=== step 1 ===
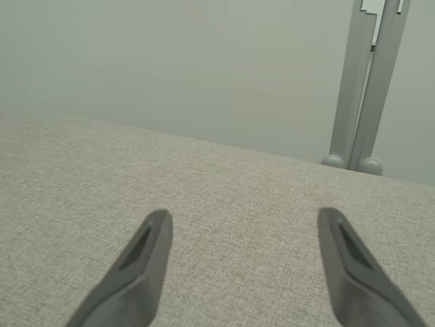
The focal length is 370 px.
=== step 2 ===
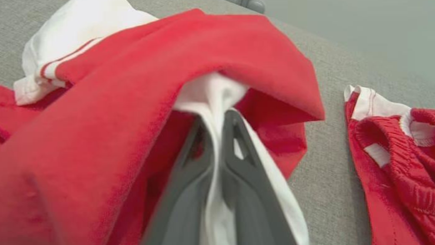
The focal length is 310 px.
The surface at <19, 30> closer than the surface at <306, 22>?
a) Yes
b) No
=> a
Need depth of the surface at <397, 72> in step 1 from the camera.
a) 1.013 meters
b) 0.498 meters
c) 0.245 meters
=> b
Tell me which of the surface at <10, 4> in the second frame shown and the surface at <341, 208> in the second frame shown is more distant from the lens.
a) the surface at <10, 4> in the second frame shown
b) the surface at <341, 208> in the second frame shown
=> a
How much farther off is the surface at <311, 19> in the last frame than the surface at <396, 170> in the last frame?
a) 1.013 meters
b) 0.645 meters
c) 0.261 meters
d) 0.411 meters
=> d
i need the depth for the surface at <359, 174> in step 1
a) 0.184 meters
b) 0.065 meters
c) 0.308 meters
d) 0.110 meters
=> c
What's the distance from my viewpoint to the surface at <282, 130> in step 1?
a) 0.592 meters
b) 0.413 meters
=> a
